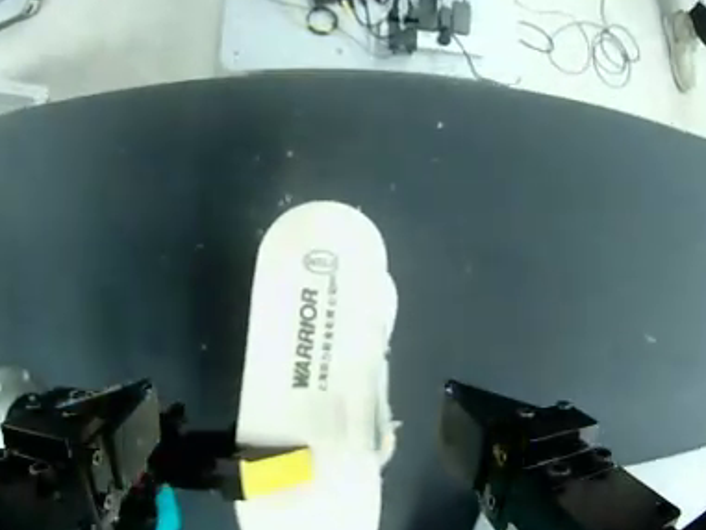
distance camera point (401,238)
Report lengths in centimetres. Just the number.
31.7
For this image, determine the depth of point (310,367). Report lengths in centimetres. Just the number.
19.2
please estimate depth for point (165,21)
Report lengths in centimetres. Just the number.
95.0
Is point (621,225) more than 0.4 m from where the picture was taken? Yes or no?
no
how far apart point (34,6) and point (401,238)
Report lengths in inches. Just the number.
70.2
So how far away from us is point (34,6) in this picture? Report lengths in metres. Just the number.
0.930
